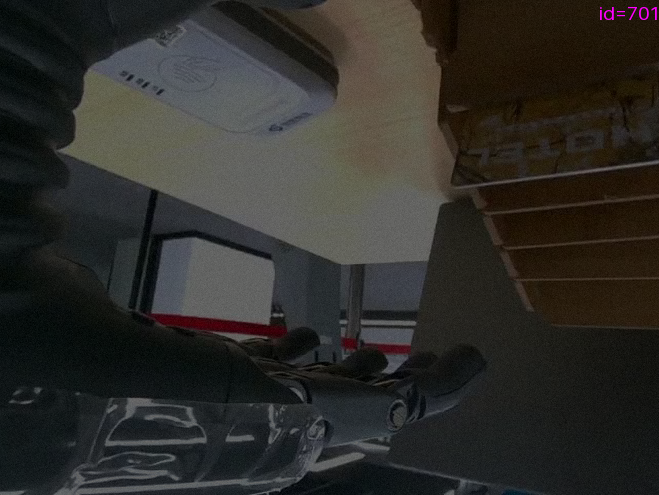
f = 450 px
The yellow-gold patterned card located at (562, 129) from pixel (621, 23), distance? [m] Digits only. 0.038
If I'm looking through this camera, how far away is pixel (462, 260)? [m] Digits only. 0.382
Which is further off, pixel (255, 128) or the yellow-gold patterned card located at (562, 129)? pixel (255, 128)
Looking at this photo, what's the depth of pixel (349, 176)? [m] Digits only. 0.402
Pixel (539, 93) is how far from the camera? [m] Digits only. 0.131
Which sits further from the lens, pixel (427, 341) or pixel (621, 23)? pixel (427, 341)
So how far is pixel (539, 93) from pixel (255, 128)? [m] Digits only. 0.189
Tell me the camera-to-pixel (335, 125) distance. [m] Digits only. 0.318
